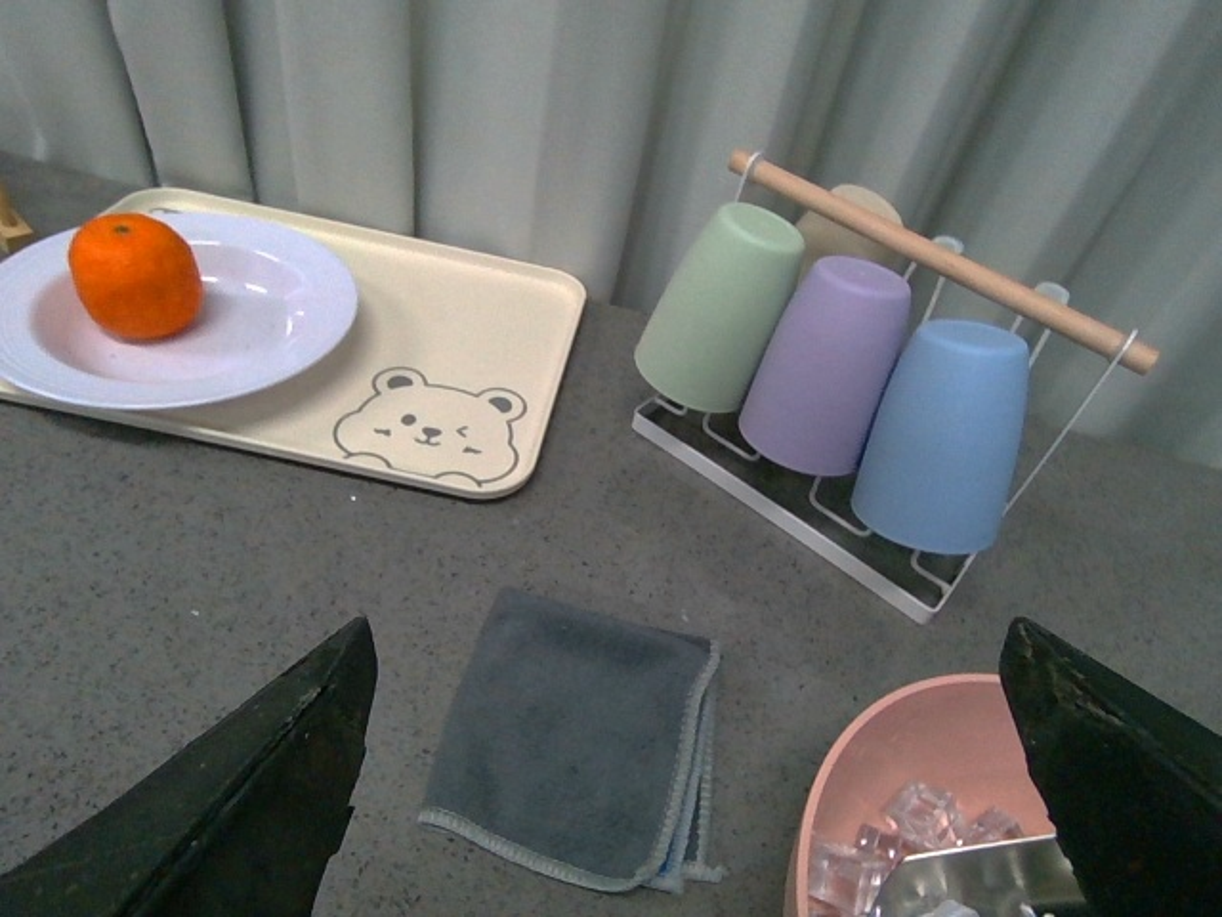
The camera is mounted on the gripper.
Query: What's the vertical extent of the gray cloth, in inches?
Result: 1.0 in
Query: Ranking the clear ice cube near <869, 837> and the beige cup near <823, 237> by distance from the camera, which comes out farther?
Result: the beige cup
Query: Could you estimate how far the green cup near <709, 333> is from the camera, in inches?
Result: 17.0 in
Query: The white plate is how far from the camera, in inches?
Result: 22.2 in
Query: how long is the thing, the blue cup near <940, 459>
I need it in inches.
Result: 4.7 in
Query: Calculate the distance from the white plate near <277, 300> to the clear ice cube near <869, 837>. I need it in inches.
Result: 20.3 in
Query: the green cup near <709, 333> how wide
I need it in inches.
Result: 2.6 in
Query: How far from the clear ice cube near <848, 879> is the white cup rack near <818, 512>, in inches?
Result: 9.6 in
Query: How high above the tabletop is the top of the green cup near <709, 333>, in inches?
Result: 6.5 in
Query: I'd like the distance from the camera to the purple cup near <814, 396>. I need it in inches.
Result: 16.1 in
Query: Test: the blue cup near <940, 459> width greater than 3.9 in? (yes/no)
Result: no
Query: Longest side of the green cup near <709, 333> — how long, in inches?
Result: 4.8 in
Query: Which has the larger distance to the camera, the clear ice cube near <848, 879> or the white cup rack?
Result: the white cup rack
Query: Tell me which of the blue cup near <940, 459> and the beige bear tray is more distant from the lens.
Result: the beige bear tray
